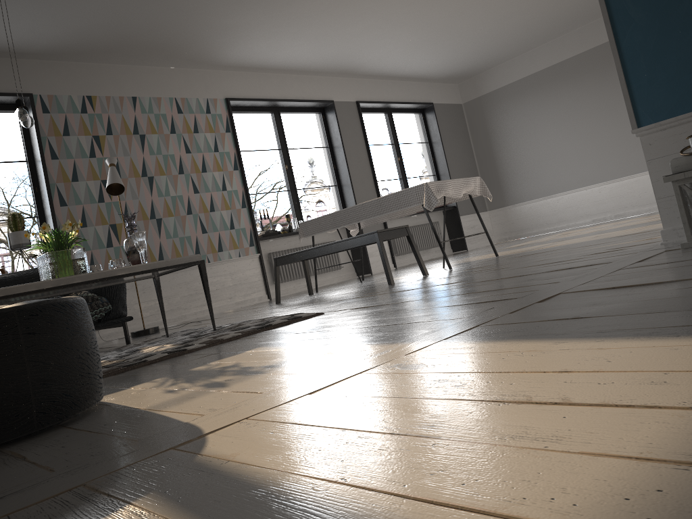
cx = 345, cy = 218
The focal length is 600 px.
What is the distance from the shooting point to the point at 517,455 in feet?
2.28

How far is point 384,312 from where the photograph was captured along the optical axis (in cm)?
270

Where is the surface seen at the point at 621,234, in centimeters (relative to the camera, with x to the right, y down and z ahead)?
(221, 12, 479)

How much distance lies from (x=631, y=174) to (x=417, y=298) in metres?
7.10

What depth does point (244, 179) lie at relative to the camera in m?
7.54

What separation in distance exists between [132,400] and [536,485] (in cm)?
146

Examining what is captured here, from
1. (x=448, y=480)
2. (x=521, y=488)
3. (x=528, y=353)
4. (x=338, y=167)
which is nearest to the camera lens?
(x=521, y=488)

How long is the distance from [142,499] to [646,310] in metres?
1.15

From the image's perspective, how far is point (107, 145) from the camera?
6.52 meters

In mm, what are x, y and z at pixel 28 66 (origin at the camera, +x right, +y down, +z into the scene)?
(-3266, -1562, 6141)

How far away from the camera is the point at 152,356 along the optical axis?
2.84 m

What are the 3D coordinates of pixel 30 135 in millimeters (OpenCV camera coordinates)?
(-3270, -860, 6188)

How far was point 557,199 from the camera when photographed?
32.2 feet

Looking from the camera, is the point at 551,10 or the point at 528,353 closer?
the point at 528,353

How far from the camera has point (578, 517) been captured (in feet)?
1.71

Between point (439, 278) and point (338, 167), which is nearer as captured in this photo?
point (439, 278)

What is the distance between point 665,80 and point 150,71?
574cm

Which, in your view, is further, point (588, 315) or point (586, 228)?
point (586, 228)

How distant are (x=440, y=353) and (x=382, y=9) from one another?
6.10 m

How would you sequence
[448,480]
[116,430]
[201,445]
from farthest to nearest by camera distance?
[116,430] > [201,445] > [448,480]

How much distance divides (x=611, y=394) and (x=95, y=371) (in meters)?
1.43

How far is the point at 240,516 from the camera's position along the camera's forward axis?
27.4 inches

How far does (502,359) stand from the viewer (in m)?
1.22
